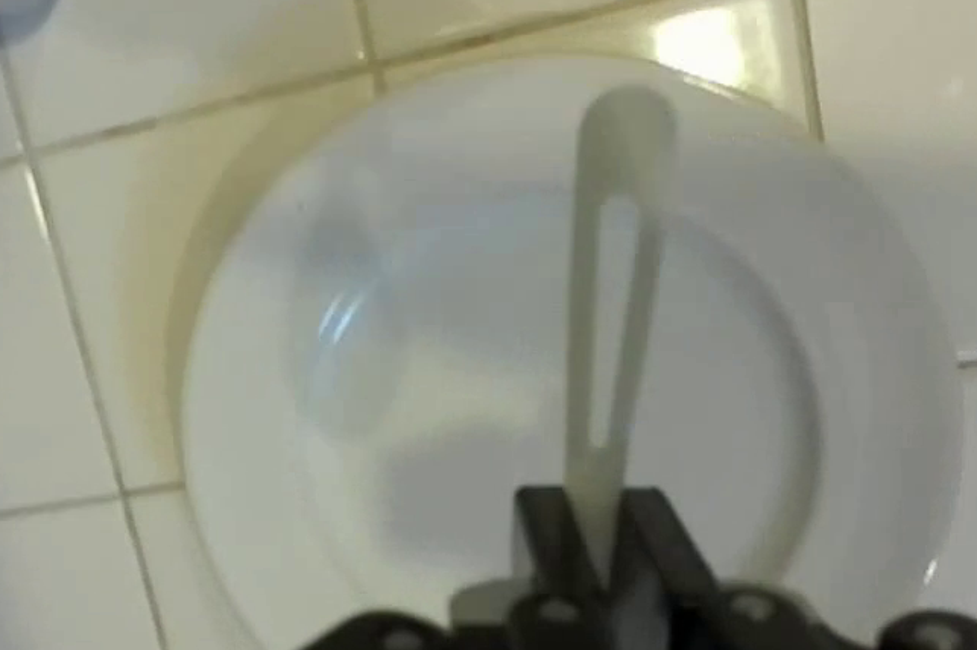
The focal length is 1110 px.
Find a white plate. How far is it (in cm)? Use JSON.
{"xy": [374, 380], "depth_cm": 32.8}
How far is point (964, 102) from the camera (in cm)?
28.3
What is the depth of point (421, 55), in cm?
31.1
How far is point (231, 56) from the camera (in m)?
0.323
